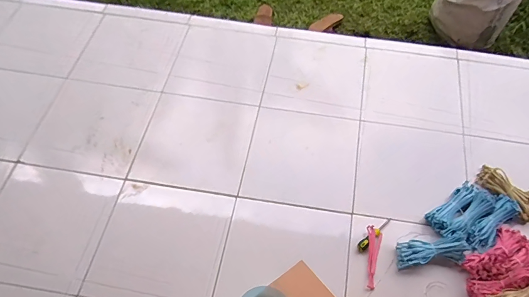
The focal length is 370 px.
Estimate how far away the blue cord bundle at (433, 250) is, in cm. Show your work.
Edges: (396, 255), (470, 247)
Physical size ≈ 23.6 cm
Size in pixels = sqrt((470 - 396)^2 + (255 - 247)^2) = 74 px
Depth = focal length * physical size / size in pixels = 370 * 23.6 / 74 = 118.0 cm
